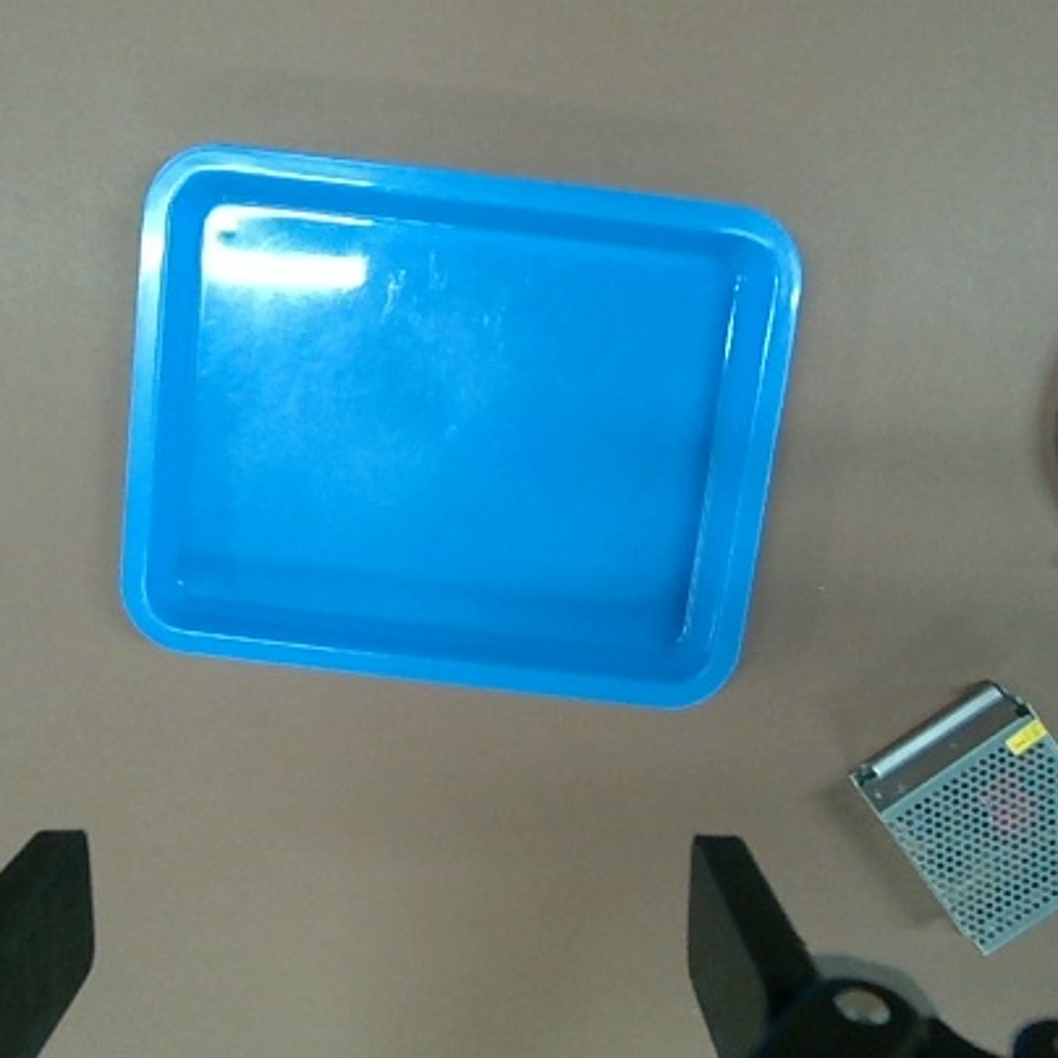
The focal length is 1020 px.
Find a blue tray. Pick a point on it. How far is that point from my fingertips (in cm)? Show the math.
Where the fingertips would meet: at (389, 890), depth ≈ 16.4 cm
Blue tray: at (454, 415), depth ≈ 54.9 cm
Forward = object depth - fingertip depth = 54.9 - 16.4 = 38.5 cm
Right of the fingertips ≈ 1.1 cm
Down from the fingertips ≈ -11.1 cm
Distance = √(forward² + right² + down²) = √(38.5² + 1.1² + (-11.1)²) = 40.1 cm
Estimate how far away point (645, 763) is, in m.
0.584
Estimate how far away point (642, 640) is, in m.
0.569
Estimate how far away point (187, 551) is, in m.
0.562
